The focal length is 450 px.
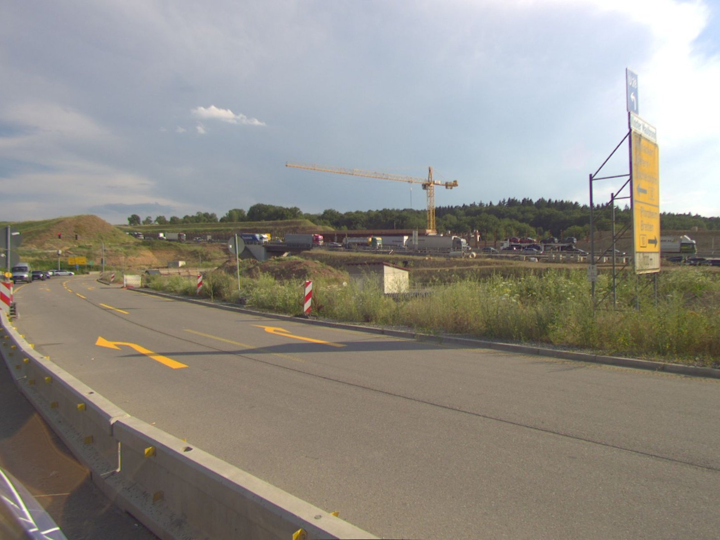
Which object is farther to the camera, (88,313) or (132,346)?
(88,313)

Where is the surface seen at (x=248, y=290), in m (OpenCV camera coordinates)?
(-4.85, 0.84, 19.63)

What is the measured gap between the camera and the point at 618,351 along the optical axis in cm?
808

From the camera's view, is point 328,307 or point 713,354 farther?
point 328,307

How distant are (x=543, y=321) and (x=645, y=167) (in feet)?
13.9

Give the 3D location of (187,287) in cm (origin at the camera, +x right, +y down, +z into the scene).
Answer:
(-1074, 108, 2816)

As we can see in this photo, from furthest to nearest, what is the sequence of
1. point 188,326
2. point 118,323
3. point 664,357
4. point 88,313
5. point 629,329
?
point 88,313 > point 118,323 > point 188,326 > point 629,329 > point 664,357

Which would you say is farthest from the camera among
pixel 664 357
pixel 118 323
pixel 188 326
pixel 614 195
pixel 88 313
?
pixel 88 313

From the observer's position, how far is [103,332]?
1188cm

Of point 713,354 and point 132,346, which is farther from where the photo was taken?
point 132,346

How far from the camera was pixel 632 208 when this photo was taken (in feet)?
30.7

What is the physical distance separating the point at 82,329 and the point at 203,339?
180 inches

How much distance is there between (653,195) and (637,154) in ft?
4.22

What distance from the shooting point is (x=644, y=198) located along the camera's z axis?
9.84m

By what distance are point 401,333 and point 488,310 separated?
2087mm

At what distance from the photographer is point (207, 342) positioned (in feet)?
33.3

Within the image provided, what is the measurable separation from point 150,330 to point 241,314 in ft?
16.0

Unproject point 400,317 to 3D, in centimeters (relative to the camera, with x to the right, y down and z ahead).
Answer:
(120, 138, 1326)

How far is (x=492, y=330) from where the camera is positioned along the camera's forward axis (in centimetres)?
1015

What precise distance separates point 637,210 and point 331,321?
865 centimetres

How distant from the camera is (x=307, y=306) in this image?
47.4 ft

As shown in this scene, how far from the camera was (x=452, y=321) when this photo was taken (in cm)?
1182

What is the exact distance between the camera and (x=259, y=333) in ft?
39.0
